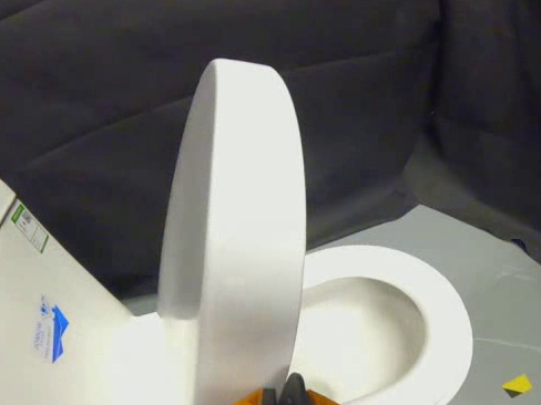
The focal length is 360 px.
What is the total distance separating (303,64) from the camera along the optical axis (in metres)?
0.76

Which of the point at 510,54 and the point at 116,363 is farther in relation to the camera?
the point at 510,54

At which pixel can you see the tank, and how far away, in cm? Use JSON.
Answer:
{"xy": [6, 331], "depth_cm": 24.9}

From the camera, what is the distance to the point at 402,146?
1.00m

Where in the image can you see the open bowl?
[367,331]

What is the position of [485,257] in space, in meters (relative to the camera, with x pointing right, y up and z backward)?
(0.555, -0.147, -0.813)

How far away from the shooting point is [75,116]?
25.88 inches

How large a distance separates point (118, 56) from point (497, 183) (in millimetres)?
1001

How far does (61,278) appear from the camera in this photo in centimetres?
38.2

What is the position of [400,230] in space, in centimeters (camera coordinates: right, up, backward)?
(36.4, -8.4, -96.8)

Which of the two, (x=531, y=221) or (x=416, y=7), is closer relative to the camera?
(x=416, y=7)

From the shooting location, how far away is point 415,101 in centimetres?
91.9

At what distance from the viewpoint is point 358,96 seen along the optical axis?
0.86m

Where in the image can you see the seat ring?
(437, 320)

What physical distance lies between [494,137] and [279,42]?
614 mm

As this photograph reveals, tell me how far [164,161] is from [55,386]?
0.61 m

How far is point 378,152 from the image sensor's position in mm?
984

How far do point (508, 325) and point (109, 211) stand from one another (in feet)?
3.23

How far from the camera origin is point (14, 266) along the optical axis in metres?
0.31

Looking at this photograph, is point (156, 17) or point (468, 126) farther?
point (468, 126)
